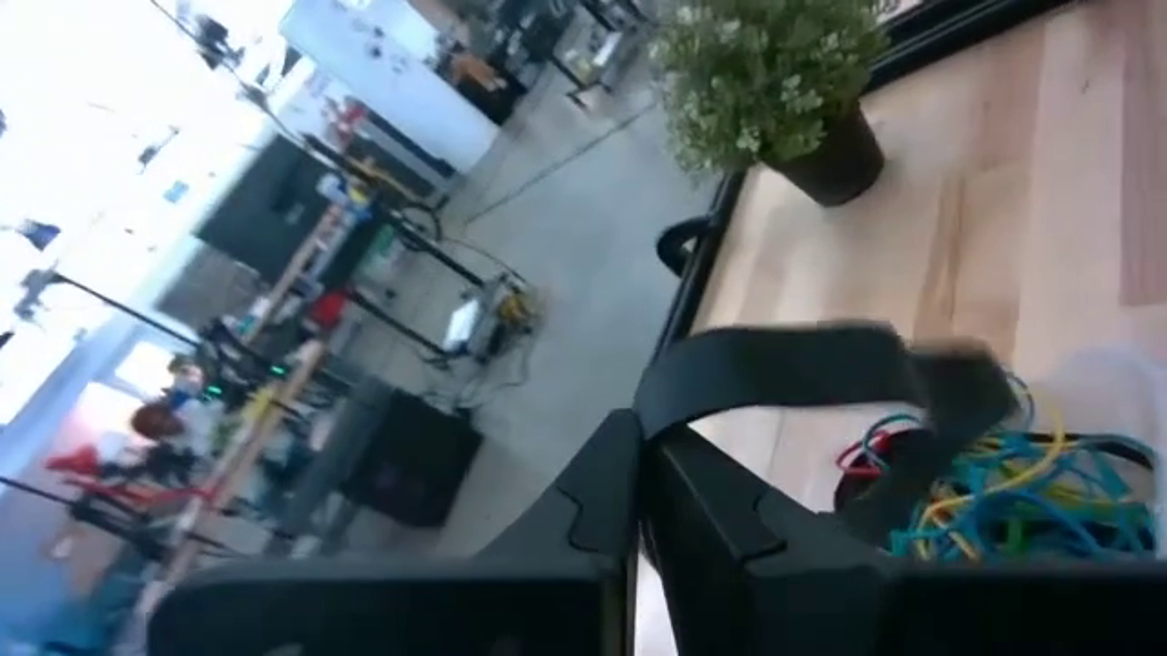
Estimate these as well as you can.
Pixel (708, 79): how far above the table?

6.7 in

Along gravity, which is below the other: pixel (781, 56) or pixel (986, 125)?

Pixel (986, 125)

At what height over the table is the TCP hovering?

10.3 in

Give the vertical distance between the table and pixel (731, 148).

5.1 in

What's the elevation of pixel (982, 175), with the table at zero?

0.0 in

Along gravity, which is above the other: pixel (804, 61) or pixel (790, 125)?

Pixel (804, 61)

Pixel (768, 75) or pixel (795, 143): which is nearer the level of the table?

Pixel (795, 143)

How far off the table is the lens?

13.0 in

